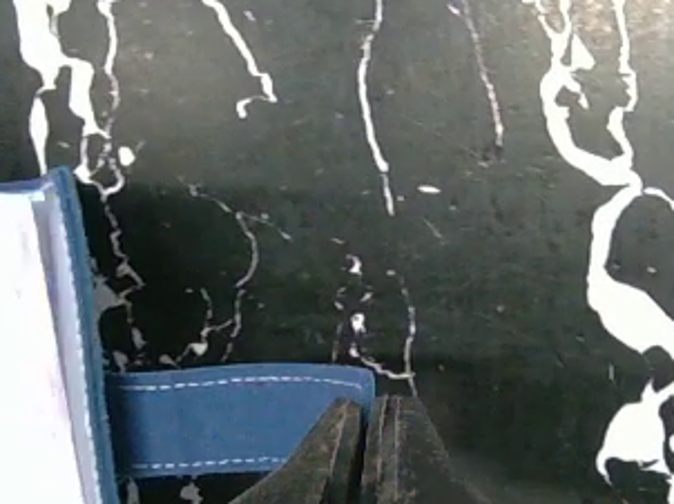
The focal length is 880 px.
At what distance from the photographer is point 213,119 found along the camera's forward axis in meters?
0.218

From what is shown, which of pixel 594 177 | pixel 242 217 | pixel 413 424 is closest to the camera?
pixel 413 424

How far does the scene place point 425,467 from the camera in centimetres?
10.6

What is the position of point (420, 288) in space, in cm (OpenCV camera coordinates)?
(2.0, 0.9, 20.3)

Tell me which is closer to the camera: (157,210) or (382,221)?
(382,221)

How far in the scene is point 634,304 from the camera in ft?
0.608

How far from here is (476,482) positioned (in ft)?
0.669

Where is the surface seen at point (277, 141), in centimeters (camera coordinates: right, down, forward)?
(-1.4, -2.6, 21.2)

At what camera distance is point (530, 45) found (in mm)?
188

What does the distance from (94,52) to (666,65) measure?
13.7 cm

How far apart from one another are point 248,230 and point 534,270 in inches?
2.77

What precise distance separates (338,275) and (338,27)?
57 mm

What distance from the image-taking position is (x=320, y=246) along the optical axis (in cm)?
21.2

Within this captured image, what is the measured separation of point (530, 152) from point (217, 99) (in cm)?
7.7

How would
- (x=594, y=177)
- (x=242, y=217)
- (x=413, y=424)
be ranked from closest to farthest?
(x=413, y=424) → (x=594, y=177) → (x=242, y=217)

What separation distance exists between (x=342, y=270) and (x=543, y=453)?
0.209 ft

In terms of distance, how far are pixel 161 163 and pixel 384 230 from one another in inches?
2.37

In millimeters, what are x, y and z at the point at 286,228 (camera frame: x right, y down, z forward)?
(-12, -5, 215)

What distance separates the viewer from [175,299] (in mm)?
229

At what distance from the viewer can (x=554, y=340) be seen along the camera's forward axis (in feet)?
0.633

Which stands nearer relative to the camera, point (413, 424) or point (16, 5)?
point (413, 424)

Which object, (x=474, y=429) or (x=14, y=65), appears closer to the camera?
(x=474, y=429)

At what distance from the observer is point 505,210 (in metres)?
0.194
